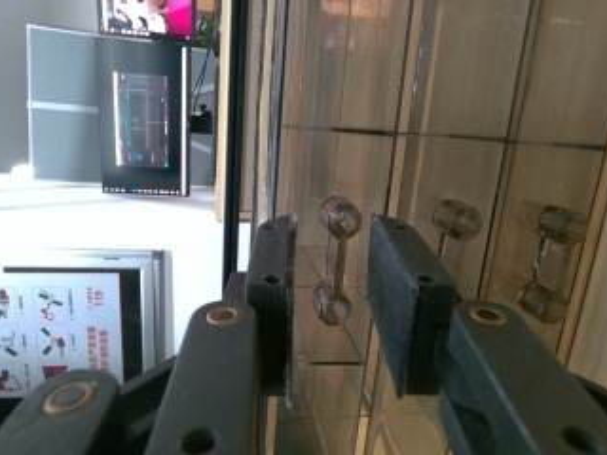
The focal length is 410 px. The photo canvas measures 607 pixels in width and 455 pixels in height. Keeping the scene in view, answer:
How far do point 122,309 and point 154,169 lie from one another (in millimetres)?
616

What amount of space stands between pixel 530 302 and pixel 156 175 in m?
1.76

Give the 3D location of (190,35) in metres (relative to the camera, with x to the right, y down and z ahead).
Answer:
(-0.438, -0.745, 1.574)

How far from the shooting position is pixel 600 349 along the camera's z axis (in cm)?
13.4

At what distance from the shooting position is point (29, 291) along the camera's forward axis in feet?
4.46

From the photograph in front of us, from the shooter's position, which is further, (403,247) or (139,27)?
(139,27)

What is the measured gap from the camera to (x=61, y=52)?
181.8 centimetres

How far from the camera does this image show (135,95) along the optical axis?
5.401ft

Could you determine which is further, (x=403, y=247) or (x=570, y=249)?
(x=570, y=249)

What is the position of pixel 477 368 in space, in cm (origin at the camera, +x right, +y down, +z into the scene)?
(2.6, 2.2, 6.3)

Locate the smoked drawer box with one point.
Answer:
[459, 143]

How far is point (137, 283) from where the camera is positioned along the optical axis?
138.0cm

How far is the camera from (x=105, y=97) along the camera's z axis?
5.410 ft

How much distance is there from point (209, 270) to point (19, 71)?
1.89 m

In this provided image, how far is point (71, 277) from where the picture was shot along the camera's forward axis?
135.9 cm

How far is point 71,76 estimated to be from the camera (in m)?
1.84

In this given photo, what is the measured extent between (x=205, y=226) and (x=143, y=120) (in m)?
0.64

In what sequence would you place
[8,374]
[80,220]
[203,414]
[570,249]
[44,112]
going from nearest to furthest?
[203,414]
[570,249]
[80,220]
[8,374]
[44,112]
